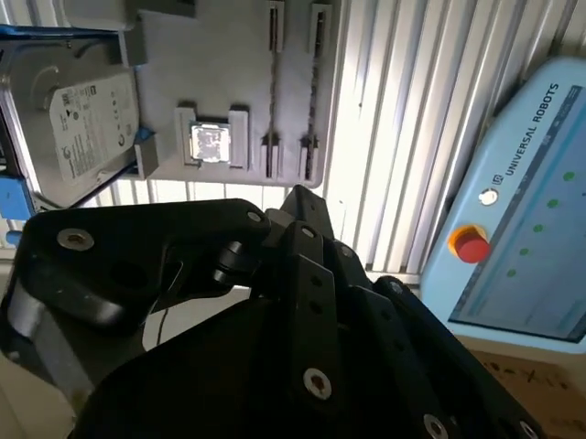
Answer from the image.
Please estimate how far the red button at (470, 244) lies from the surface at (363, 109). About 16.0 centimeters.
Which is closest to the camera between the surface at (144, 294) and the surface at (363, 109)? The surface at (144, 294).
So how far is the surface at (303, 80) from the surface at (27, 325)? About 28.5 centimeters.
What's nearer the camera in this picture, the surface at (27, 325) or the red button at (470, 244)? The surface at (27, 325).
Tell me how far into the scene the surface at (328, 56) sits, measured from the camera. About 30.3 centimeters.
